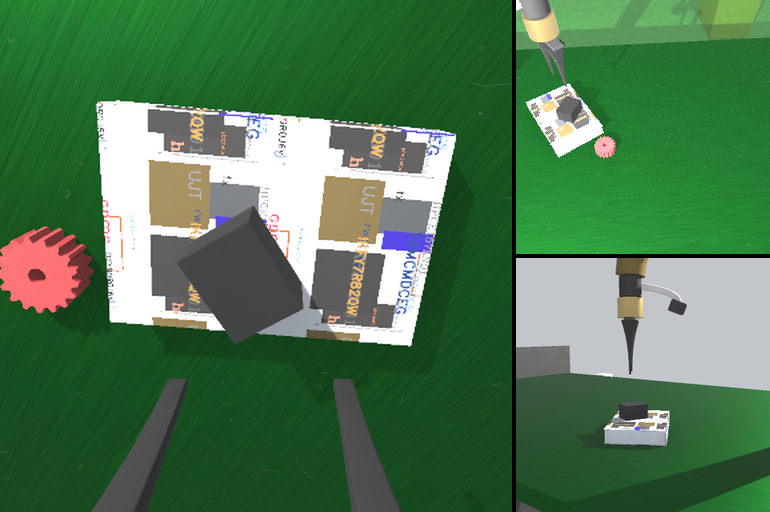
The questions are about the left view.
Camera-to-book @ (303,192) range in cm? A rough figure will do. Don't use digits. Twenty-three centimetres.
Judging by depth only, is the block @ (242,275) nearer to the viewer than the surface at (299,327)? Yes.
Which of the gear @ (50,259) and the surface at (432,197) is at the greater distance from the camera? The gear @ (50,259).
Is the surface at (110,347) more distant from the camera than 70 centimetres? No.
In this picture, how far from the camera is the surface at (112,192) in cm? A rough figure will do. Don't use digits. Twenty-four centimetres.
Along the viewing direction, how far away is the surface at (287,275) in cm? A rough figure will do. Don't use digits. Twenty-three centimetres.
